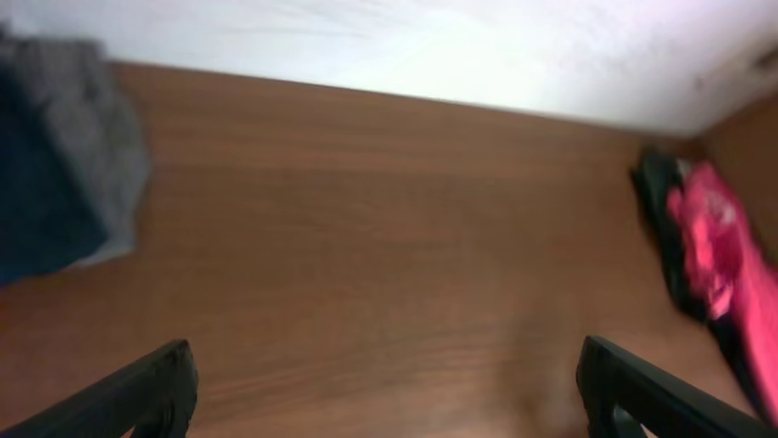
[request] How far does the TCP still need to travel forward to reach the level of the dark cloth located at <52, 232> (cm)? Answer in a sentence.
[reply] Moving straight along its axis, the tool tip reaches the level of the dark cloth located at <52, 232> after 21.7cm.
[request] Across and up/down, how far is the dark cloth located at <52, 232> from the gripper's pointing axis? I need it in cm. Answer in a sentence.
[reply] The sideways and vertical offset from the gripper's axis to the dark cloth located at <52, 232> is 28.2cm to the left and 8.1cm down.
